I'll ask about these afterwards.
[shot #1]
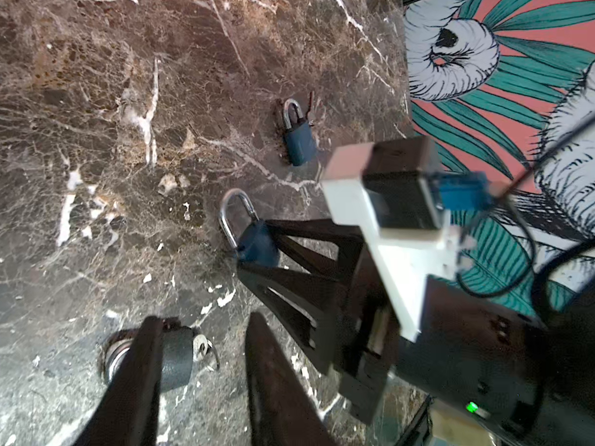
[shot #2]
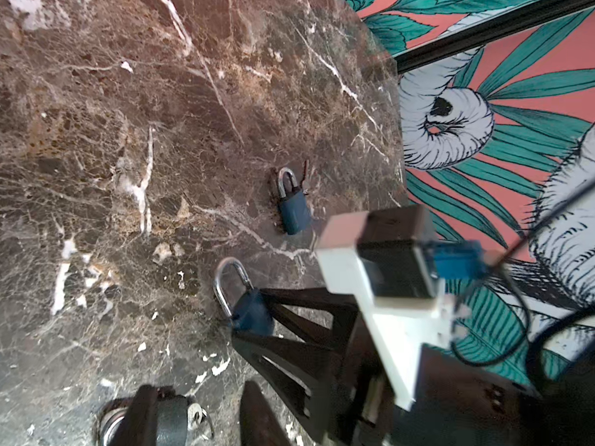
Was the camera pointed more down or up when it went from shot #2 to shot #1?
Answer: down
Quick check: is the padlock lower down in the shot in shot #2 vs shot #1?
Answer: yes
